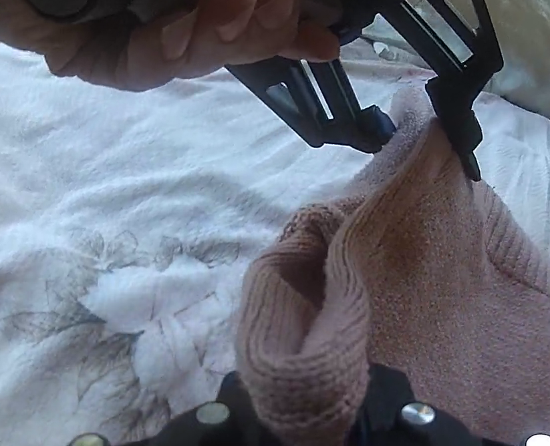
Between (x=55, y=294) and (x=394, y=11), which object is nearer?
(x=394, y=11)

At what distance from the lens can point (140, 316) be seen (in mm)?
204

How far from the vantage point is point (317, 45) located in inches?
5.19

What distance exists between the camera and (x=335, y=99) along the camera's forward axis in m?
0.196

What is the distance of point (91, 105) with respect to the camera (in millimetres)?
330

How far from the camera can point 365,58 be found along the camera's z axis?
65.3cm

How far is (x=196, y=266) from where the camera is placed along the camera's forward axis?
0.239 meters

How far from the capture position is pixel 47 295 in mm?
195

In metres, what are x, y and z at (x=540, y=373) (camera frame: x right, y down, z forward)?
(0.146, 0.083, 0.180)

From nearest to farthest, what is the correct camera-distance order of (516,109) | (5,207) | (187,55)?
(187,55), (5,207), (516,109)

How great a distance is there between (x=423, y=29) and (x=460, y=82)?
0.030 meters

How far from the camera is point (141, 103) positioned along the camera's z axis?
1.150 feet

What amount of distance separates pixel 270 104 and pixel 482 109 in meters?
0.488

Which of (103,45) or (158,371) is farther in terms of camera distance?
(158,371)

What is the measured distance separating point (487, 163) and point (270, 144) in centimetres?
24.8

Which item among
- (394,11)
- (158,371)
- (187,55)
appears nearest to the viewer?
(187,55)

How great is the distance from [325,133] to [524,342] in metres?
0.164

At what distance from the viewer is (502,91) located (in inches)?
27.01

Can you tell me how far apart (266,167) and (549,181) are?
0.341m

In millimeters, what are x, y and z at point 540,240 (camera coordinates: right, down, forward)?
(242, 15, 317)

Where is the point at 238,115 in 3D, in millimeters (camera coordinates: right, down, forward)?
(-35, -100, 373)

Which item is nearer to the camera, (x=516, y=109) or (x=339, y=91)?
(x=339, y=91)

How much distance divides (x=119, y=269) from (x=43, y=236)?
0.057 meters
